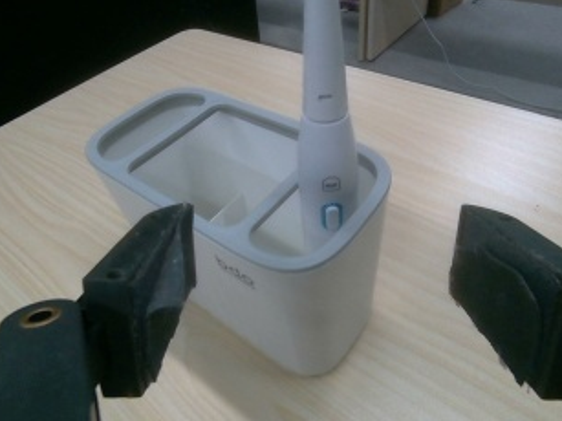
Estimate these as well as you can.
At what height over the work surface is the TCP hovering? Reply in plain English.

To bring its tips level with the work surface, the hand must descend 0.144 m.

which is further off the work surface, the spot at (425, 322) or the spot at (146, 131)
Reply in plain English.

Of the spot at (425, 322) and the spot at (146, 131), the spot at (146, 131) is higher.

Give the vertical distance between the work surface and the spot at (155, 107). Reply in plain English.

The spot at (155, 107) is 0.110 m above the work surface.

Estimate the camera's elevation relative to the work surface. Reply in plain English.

The camera is 0.232 m above the work surface.

